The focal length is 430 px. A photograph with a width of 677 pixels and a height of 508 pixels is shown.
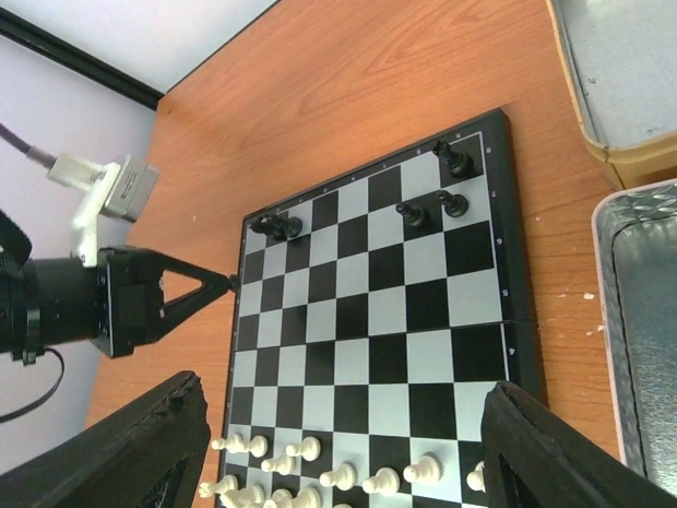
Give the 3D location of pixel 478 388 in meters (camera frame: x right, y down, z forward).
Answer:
(0.079, 0.076, 0.241)

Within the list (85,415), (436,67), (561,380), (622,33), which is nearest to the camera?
(561,380)

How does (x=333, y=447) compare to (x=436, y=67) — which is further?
(x=436, y=67)

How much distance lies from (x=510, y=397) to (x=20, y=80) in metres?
0.87

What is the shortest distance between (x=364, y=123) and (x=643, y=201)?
24.6 centimetres

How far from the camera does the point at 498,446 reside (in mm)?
85

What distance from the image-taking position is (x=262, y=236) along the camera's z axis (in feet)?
1.39

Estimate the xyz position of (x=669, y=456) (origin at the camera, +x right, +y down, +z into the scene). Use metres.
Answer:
(0.149, 0.091, 0.189)

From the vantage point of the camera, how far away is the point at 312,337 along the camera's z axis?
33.9cm

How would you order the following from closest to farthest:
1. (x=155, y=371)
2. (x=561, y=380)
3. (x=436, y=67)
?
(x=561, y=380)
(x=436, y=67)
(x=155, y=371)

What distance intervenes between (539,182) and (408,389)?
0.15 meters

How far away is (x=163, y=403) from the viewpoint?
7.4cm

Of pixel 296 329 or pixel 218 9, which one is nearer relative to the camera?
pixel 296 329

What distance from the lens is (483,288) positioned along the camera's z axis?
25.4 centimetres

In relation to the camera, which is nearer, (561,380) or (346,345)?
(561,380)

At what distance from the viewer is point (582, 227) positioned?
0.787ft

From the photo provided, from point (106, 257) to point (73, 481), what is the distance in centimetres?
23.9

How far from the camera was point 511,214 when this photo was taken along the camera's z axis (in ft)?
0.84

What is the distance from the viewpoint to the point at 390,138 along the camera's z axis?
1.183 ft

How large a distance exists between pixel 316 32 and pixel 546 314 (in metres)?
0.40

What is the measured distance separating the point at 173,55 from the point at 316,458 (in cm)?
70.7

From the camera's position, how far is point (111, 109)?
786mm

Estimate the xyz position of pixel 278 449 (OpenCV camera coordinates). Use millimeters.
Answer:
(-46, 152, 332)
